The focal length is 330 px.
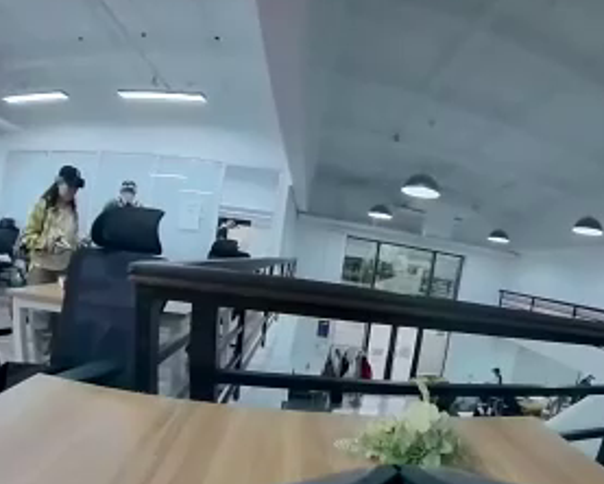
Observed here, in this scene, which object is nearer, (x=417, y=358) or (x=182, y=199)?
(x=182, y=199)

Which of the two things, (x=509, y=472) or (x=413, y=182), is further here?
(x=413, y=182)

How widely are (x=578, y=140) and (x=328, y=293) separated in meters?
5.388

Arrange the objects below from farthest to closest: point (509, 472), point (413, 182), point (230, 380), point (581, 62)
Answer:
point (413, 182) → point (581, 62) → point (230, 380) → point (509, 472)

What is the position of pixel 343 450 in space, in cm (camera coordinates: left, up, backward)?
(-5.3, -34.8, -48.4)

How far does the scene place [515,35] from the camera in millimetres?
2729

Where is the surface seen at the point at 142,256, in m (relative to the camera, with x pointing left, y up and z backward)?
(0.605, -0.038, -1.277)

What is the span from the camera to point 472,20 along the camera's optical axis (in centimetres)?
280.3

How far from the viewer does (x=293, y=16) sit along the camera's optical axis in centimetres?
152.0

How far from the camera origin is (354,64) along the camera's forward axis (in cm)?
416.0

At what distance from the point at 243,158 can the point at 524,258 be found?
6522 millimetres

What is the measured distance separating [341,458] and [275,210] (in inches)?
198.63

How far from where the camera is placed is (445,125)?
4916 millimetres

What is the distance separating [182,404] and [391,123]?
5560 millimetres

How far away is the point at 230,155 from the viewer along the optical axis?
5.596m

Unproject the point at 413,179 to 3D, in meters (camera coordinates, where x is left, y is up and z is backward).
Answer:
(-1.430, 0.868, -4.247)

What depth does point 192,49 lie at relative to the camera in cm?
459.0

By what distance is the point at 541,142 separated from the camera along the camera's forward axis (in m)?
4.354

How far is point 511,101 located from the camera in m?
3.777

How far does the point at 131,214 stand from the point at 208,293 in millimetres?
757

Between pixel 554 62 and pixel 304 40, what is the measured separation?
117.99 inches

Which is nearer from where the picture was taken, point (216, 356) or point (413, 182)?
point (216, 356)

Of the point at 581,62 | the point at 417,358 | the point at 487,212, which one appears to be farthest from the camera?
the point at 417,358
